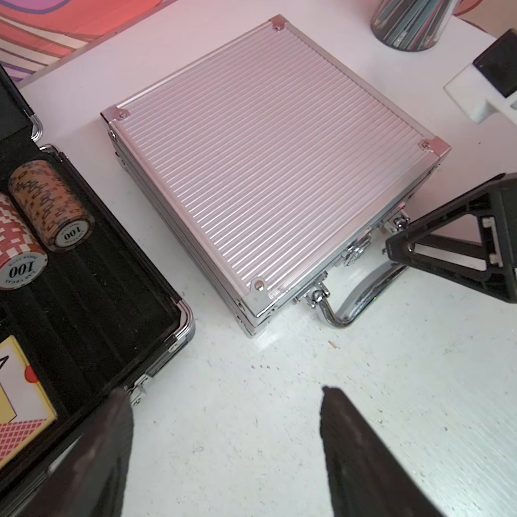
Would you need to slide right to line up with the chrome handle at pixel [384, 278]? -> Yes.
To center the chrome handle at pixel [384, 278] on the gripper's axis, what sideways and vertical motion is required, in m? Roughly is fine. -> 0.14 m right and 0.09 m down.
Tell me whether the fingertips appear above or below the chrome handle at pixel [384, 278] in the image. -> Below.
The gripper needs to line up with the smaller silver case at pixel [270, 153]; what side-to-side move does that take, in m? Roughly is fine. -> 0.04 m right.
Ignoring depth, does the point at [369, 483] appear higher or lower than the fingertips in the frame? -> Lower.
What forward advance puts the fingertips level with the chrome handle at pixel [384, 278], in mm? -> 174 mm.
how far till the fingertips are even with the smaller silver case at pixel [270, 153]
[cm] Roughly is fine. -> 20 cm.
